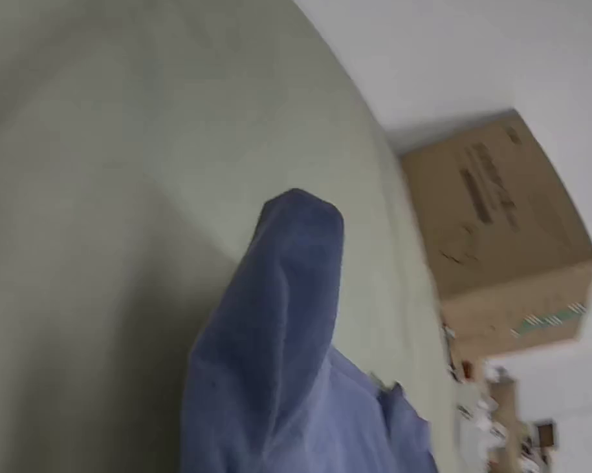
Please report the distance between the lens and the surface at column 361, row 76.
109.5 cm
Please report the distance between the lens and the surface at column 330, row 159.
45.5 cm
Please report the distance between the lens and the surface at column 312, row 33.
85.8 cm
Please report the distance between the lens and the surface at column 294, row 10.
80.6 cm
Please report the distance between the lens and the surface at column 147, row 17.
23.1 cm
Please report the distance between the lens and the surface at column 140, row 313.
13.4 cm
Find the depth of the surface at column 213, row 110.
25.0 cm
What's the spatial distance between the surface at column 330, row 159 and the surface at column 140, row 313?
36.0 cm
